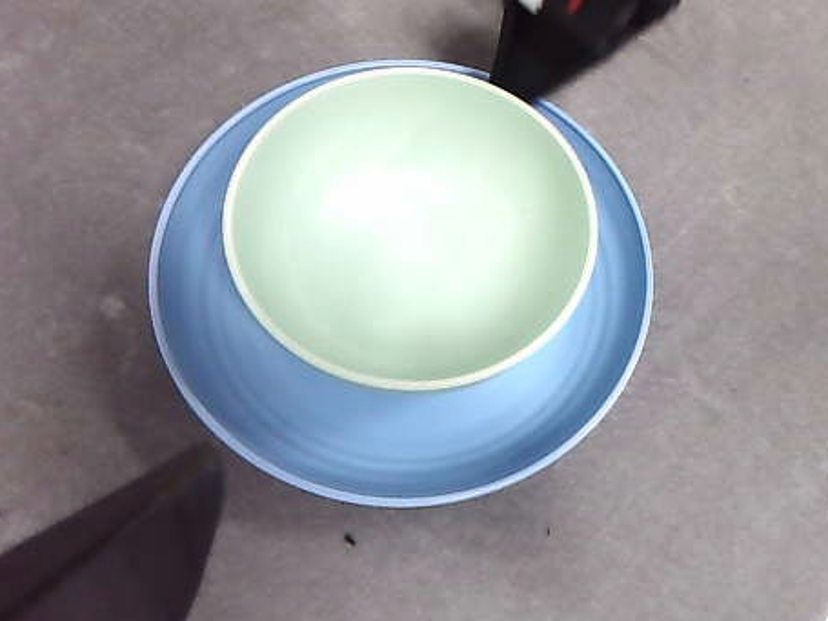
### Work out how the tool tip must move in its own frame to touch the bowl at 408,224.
5.2 centimeters to the left, 3.4 centimeters down, 22.1 centimeters forward

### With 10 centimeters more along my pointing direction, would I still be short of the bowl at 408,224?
yes

